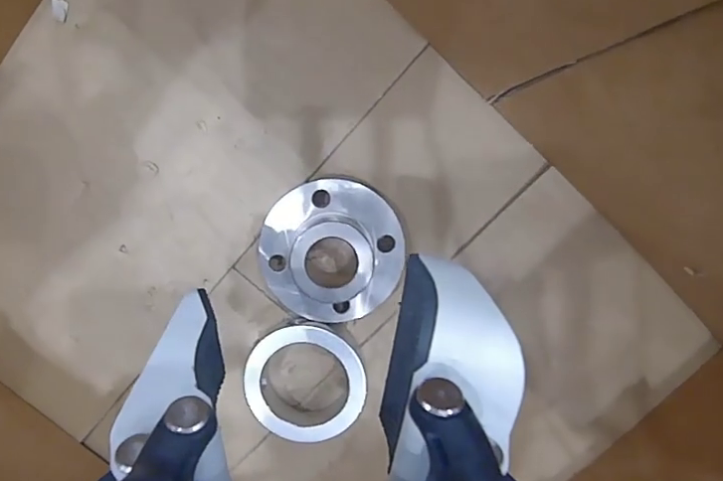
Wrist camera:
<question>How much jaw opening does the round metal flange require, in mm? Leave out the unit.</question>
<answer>59</answer>
